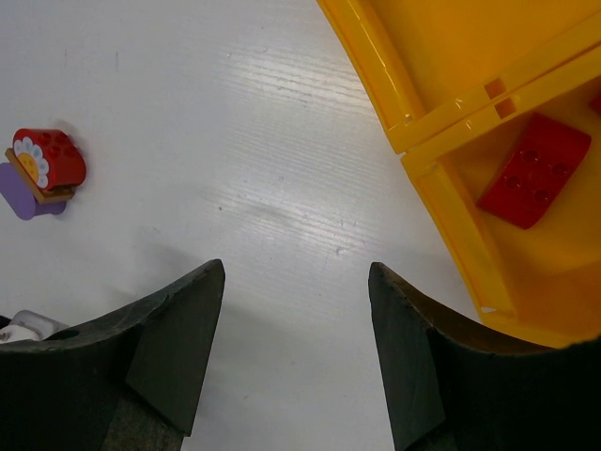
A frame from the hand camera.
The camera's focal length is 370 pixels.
- extra camera distance the orange-yellow tray seen at 451,217 compared to the point at 460,427: 5.6 inches.
- 3D dist the red brick seen at 534,171 to the orange-yellow tray seen at 451,217: 2.0 inches.
- estimated depth of the red brick seen at 534,171: 7.9 inches.
- deeper object, the point at 548,69 vs the point at 470,211: The point at 470,211.
